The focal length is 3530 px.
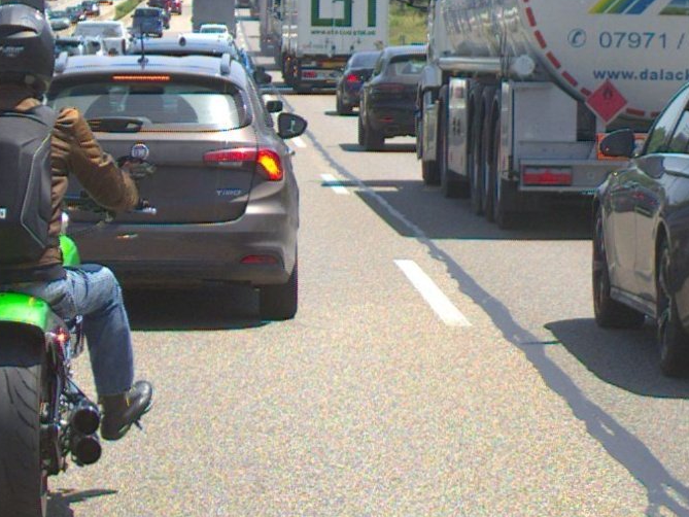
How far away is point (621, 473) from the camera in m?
13.0

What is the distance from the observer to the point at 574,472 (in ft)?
42.5

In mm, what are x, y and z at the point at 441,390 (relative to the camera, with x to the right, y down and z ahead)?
(434, 590, 15930)

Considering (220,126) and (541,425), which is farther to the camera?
(220,126)

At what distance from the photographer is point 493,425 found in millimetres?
14538

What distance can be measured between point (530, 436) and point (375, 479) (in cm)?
161

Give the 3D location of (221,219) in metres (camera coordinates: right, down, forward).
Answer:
(-0.66, -0.21, 18.97)

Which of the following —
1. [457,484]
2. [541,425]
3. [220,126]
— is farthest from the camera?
[220,126]

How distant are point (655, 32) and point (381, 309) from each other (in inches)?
339

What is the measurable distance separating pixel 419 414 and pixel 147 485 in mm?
2708

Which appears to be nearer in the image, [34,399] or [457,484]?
[34,399]

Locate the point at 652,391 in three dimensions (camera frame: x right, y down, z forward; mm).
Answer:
(1388, 597, 16003)

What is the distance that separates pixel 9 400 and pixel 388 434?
3.98 meters

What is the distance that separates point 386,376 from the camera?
16.7m

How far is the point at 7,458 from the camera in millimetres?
10486

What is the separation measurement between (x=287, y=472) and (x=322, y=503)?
908 millimetres

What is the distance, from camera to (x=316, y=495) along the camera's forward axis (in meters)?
12.2

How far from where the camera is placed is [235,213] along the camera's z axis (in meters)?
18.9

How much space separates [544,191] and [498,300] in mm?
8075

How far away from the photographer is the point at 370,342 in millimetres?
18671

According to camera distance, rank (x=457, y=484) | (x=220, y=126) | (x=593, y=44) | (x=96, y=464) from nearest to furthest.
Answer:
(x=96, y=464)
(x=457, y=484)
(x=220, y=126)
(x=593, y=44)

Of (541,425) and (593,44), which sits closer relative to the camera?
(541,425)

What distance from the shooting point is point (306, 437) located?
46.1 ft
